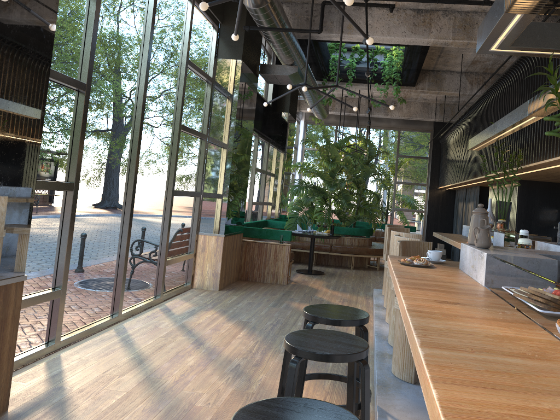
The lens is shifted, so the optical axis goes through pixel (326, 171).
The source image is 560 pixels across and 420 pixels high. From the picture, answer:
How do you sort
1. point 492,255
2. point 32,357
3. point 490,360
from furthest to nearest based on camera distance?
point 32,357
point 492,255
point 490,360

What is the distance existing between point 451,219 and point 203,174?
9.37 metres

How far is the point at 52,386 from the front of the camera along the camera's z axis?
3.19m

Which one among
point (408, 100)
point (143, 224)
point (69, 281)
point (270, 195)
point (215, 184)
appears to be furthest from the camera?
point (408, 100)

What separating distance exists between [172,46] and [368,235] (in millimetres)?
6444

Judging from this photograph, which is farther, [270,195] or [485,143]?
[270,195]

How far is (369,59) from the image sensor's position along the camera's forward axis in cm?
1061

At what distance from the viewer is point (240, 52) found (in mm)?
6953

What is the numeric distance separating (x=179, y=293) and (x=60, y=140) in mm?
3153

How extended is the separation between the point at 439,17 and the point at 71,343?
6406 millimetres

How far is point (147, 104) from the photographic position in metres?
5.15

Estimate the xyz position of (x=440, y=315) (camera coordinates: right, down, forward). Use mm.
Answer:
(357, 449, 1514)

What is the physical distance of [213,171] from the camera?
6.87 meters

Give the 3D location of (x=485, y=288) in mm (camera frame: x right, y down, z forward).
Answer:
(707, 519, 2148)

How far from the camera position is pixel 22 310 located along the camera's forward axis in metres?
3.52

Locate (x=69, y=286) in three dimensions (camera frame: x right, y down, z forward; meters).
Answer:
(-2.15, 0.96, 4.06)

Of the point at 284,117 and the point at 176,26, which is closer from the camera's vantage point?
the point at 176,26

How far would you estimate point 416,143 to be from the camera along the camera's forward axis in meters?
14.8

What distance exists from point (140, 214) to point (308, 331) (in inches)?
132

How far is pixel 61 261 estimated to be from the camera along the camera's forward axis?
3880 mm

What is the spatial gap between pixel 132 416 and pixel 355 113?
39.0 ft

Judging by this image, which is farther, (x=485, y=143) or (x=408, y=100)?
(x=408, y=100)

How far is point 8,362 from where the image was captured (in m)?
2.81
